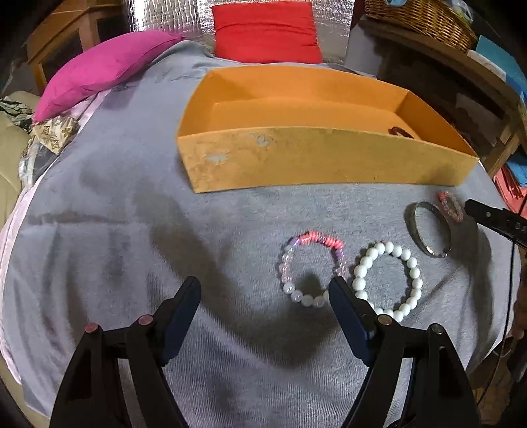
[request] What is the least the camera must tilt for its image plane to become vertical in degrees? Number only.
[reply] 56
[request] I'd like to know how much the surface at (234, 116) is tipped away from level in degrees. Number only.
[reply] 1
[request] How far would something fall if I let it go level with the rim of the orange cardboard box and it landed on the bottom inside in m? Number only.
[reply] 0.059
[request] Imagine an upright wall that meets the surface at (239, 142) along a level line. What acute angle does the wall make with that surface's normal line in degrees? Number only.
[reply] 88
